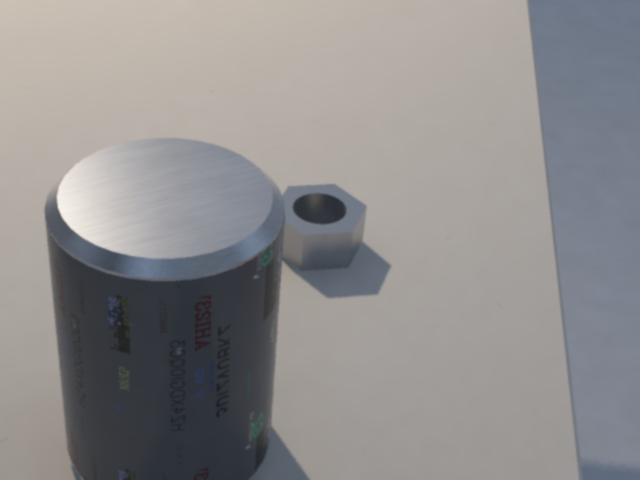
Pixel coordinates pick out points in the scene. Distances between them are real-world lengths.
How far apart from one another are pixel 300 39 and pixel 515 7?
0.163 metres

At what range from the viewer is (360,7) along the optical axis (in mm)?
718

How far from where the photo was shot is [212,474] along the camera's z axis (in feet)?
1.189

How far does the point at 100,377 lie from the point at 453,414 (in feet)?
0.490

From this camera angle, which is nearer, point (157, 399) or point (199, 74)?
point (157, 399)

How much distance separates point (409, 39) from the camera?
684mm

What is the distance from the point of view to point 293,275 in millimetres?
482

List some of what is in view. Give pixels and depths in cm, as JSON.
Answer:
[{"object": "nut", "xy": [322, 239], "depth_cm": 47.7}]

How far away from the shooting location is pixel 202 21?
0.683 metres

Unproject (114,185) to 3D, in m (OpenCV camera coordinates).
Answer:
(-0.064, -0.017, 0.335)

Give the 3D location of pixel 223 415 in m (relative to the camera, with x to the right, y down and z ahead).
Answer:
(-0.031, 0.057, 0.349)

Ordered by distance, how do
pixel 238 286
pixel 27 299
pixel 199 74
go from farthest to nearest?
pixel 199 74, pixel 27 299, pixel 238 286

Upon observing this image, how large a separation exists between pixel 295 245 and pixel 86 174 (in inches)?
6.18

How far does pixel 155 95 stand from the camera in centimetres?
60.3

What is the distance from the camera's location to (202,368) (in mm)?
331

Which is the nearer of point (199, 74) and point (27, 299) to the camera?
point (27, 299)

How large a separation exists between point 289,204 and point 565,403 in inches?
5.96

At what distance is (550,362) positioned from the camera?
448mm
